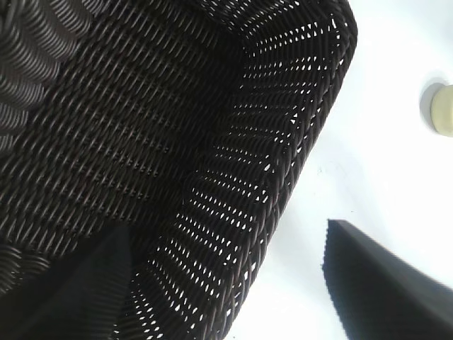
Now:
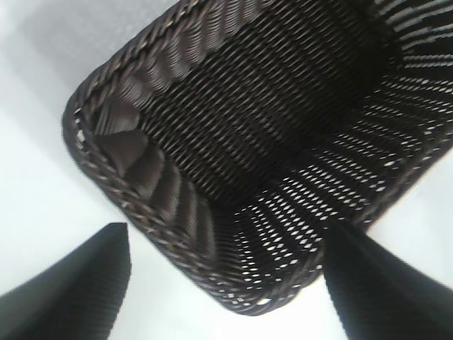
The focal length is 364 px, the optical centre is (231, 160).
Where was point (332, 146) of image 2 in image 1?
[213, 162]
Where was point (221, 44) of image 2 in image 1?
[43, 94]
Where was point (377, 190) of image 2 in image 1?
[262, 203]
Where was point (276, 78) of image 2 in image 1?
[126, 110]
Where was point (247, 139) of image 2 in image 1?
[118, 188]
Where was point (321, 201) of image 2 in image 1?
[214, 232]
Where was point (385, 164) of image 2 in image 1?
[264, 169]
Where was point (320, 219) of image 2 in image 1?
[217, 255]
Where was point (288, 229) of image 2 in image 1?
[190, 278]
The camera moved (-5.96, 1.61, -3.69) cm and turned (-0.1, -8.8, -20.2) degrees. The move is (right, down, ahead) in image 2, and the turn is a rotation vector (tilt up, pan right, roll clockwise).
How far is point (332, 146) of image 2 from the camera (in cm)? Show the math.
In image 1: (213, 162)
Lens distortion: small
Corrected for the turn = (213, 162) rotated by (0.1, 8.8, 20.2) degrees = (268, 165)
Parallax in x = 268 - 332 = -64 px
Pixels from centre = 268 - 231 = 37 px
Depth = (focal length * move right - pixels from centre * move ahead) / parallax = (364 * (-5.96) - 37 * (-3.69)) / (-64) = (-2169.44 - (-136.53)) / (-64) = -2032.91 / (-64) = 31.8 cm
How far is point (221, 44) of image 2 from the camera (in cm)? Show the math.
In image 1: (43, 94)
Lens distortion: small
Corrected for the turn = (43, 94) rotated by (0.1, 8.8, 20.2) degrees = (140, 49)
Parallax in x = 140 - 221 = -81 px
Pixels from centre = 140 - 231 = -91 px
Depth = (focal length * move right - pixels from centre * move ahead) / parallax = (364 * (-5.96) - (-91) * (-3.69)) / (-81) = (-2169.44 - 335.79) / (-81) = -2505.23 / (-81) = 30.9 cm
